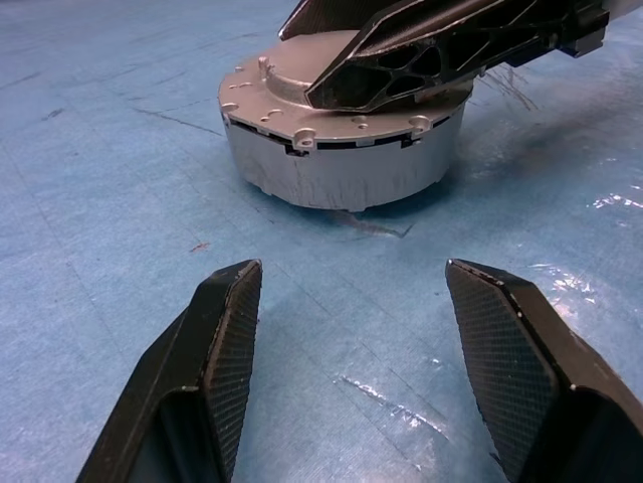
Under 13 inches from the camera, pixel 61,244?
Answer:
Yes
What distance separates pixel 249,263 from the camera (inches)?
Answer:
It's 4.4 inches away.
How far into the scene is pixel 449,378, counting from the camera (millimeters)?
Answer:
Estimated at 102 millimeters.
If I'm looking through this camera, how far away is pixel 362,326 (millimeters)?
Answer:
The camera is 115 millimeters from pixel 362,326.
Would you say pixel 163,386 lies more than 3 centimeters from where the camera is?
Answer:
Yes
